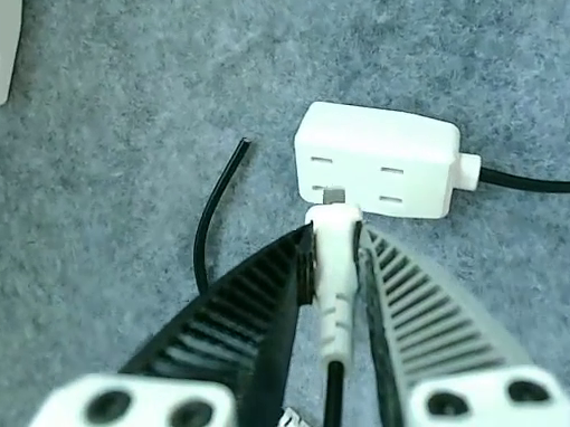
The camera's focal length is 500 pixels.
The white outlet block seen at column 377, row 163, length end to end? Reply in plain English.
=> End to end, the white outlet block seen at column 377, row 163 spans about 54 millimetres.
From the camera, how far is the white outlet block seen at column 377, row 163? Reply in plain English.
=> Seen from the camera, the white outlet block seen at column 377, row 163 lies at a depth of 142 millimetres.
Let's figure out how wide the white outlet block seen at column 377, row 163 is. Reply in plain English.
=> The white outlet block seen at column 377, row 163 is approximately 31 millimetres in width.
